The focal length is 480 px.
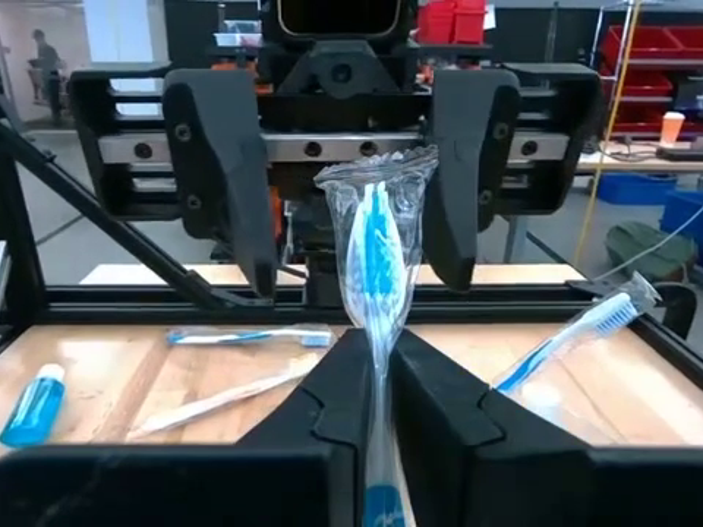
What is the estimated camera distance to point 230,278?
66.0 centimetres

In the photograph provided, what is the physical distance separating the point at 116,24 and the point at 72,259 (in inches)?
112.86

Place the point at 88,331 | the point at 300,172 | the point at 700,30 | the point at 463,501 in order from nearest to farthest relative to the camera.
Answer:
1. the point at 463,501
2. the point at 300,172
3. the point at 88,331
4. the point at 700,30

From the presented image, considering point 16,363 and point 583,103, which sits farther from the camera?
point 16,363

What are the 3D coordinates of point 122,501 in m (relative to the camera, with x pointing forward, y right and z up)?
(0.035, -0.017, -0.018)

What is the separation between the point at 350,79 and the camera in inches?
6.74

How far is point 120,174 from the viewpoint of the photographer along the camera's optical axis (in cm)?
17.7

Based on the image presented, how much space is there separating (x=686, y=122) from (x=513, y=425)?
134.67 inches

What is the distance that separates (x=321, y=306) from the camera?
0.569m

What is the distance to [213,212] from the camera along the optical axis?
16.5cm

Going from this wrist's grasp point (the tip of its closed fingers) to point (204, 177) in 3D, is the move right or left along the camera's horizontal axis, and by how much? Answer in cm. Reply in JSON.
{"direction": "left", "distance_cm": 5.6}

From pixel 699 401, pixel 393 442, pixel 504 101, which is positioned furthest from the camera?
pixel 699 401

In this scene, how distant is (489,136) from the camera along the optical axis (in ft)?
0.523

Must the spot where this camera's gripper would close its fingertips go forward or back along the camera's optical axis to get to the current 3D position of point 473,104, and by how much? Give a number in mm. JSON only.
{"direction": "forward", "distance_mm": 40}

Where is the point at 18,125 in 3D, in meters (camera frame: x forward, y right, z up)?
(0.479, -0.351, 0.146)

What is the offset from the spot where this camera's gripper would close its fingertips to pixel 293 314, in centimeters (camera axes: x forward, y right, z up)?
(45.6, -7.6, -4.2)

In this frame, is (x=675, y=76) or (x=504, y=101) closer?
(x=504, y=101)

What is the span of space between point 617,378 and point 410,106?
434mm

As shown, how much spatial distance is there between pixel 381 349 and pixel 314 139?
0.314ft

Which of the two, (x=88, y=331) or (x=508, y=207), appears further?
(x=88, y=331)

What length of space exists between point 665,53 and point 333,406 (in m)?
5.155

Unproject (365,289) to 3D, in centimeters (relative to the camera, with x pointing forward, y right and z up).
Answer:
(10.4, 0.3, -0.6)

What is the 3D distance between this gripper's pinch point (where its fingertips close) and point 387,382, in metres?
0.016

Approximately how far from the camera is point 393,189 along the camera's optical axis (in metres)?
0.118

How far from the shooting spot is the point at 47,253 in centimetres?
264.9

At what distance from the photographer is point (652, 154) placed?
7.247 ft

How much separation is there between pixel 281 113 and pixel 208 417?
0.326 meters
